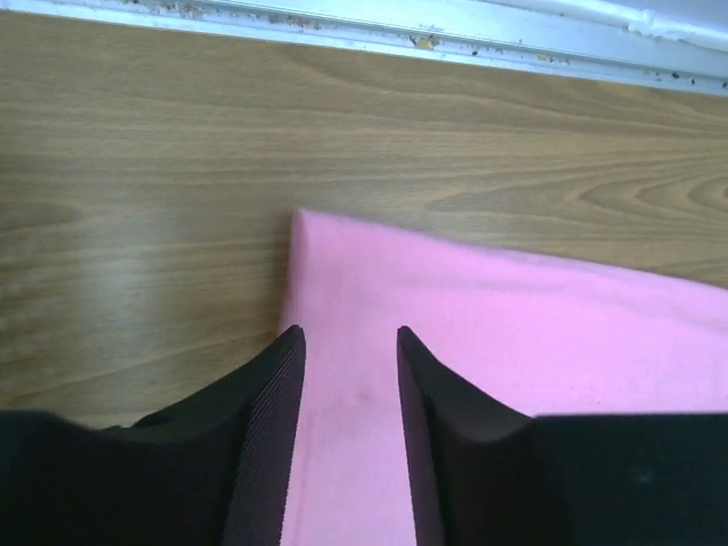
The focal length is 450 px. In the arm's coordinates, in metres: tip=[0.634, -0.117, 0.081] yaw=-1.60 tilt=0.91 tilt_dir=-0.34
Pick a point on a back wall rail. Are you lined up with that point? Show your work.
Back wall rail: at (455, 40)
Going straight down, the gripper lands at: (310, 310)
Error right in the picture: about 0.077 m
Error up in the picture: about 0.133 m
Picture right, in the arm's axes = (cos(yaw), sin(yaw)) = (cos(-1.60), sin(-1.60)) = (-0.029, -1.000)
Picture up, in the arm's axes = (-sin(yaw), cos(yaw)) = (1.000, -0.029)
Move = error right * picture right + error up * picture up = 0.077 * (-0.029, -1.000) + 0.133 * (1.000, -0.029) = (0.131, -0.081) m
Target = tip + move = (0.634, -0.117) + (0.131, -0.081) = (0.765, -0.198) m
Length of the move = sqrt(0.131^2 + (-0.081)^2) = 0.154 m
Lined up (within 0.02 m)? 0.154 >= 0.02, so no
